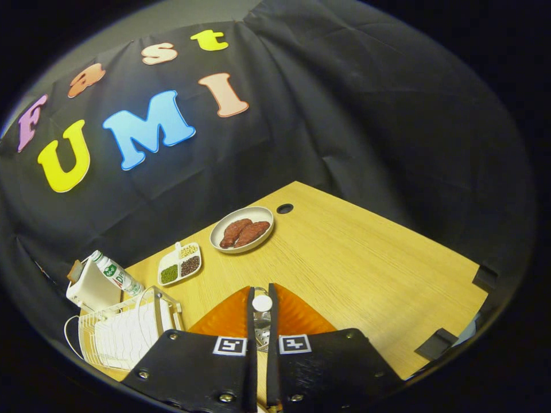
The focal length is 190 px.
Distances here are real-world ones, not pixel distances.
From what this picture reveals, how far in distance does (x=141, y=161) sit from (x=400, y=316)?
952 mm

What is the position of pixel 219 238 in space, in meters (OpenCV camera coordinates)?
(-0.159, 0.104, 0.511)

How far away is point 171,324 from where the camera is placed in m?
0.264

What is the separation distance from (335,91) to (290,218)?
0.708 metres

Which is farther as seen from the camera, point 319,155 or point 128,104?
point 319,155

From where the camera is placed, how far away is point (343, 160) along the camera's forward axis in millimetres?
875

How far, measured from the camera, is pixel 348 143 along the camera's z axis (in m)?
0.809

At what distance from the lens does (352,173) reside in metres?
0.875

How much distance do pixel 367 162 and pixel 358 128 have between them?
0.186 m

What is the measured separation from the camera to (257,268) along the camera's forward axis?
38.7 cm

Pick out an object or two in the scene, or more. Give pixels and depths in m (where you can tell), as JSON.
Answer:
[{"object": "white wire dish rack", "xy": [121, 332]}, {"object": "metal spoon", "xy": [262, 303]}, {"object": "white holder", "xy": [89, 287]}, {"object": "orange plate", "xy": [293, 315]}, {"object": "wooden table", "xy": [350, 269], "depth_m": 0.315}, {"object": "white divided dish", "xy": [179, 264], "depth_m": 0.446}]

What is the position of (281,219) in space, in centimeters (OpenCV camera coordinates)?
(1.8, 4.2, 53.8)

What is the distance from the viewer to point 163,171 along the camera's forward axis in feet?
2.189

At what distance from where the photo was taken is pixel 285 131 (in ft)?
2.953

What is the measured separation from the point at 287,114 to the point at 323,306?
962 mm

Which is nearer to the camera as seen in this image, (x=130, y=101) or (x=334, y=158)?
(x=130, y=101)

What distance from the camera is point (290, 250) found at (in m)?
0.412

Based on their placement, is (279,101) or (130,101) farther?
(279,101)
